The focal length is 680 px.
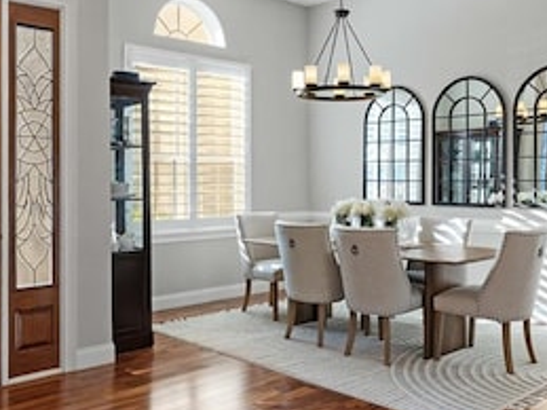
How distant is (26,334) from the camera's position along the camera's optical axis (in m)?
4.37

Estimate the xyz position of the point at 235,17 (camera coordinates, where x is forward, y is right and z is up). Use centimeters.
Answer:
(722, -39, 199)

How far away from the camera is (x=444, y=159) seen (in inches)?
262

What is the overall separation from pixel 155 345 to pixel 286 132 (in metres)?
3.32

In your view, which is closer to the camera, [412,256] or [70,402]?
[70,402]

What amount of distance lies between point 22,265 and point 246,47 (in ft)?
12.6

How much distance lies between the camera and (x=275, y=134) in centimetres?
765

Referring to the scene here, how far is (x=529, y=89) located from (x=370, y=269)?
8.57ft

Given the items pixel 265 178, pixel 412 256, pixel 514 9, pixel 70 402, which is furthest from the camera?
pixel 265 178

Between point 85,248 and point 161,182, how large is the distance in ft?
6.86

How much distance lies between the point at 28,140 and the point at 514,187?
4.12 meters

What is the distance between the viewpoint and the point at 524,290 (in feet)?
14.4

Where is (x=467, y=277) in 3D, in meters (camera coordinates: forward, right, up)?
(6.27, 1.80, -0.67)

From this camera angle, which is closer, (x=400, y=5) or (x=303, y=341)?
(x=303, y=341)

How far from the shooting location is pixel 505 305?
437 centimetres

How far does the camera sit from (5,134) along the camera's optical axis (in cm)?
420

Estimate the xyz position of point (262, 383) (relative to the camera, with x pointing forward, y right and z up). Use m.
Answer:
(4.26, -0.06, -1.09)

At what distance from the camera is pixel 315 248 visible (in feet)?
16.6

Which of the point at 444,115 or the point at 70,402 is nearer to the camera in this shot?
the point at 70,402

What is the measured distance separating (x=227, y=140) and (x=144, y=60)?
4.11 feet

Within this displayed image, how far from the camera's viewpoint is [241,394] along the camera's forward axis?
407 centimetres

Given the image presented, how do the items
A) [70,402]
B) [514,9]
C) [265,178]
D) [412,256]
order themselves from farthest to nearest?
[265,178] > [514,9] > [412,256] > [70,402]

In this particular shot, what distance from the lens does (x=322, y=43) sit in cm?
778
